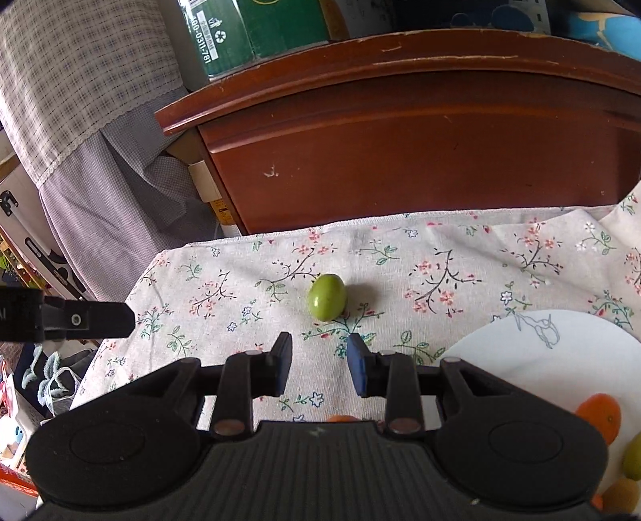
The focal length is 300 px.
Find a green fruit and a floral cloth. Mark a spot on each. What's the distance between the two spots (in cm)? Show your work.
Green fruit: at (328, 293), depth ≈ 20.3 cm
Floral cloth: at (426, 279), depth ≈ 20.8 cm
Offset in the image plane ≈ 7.3 cm
Depth offset = 20.8 − 20.3 = 0.5 cm
Straight-line distance = √(offset in the image plane² + depth offset²) = √(7.3² + 0.5²) = 7.3 cm
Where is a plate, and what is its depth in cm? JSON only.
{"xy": [566, 357], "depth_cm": 12.6}
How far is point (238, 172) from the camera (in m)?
0.27
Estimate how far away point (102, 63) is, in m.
0.29
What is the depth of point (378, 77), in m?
0.17
